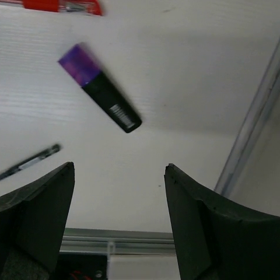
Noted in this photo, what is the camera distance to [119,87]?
23.6 centimetres

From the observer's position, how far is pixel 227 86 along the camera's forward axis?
0.800 feet

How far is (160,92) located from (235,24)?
0.299 feet

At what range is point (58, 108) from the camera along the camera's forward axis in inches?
9.64

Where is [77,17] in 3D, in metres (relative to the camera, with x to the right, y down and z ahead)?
(-0.055, -0.108, 0.197)

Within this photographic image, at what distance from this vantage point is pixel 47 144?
270mm

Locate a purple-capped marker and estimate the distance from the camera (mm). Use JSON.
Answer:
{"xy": [102, 99], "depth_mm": 227}

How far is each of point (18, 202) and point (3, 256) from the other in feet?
0.066

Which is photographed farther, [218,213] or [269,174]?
[269,174]

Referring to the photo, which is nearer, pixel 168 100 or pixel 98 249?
pixel 168 100

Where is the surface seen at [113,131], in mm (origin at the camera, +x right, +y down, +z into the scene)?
(-31, -9, 267)

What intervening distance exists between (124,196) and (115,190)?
1.8 cm

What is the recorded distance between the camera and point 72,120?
255 mm

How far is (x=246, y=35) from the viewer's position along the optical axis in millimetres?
216

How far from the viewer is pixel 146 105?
250 millimetres

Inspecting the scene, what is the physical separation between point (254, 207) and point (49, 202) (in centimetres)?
31.7

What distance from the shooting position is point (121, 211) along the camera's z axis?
0.348 metres

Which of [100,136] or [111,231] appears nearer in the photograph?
[100,136]
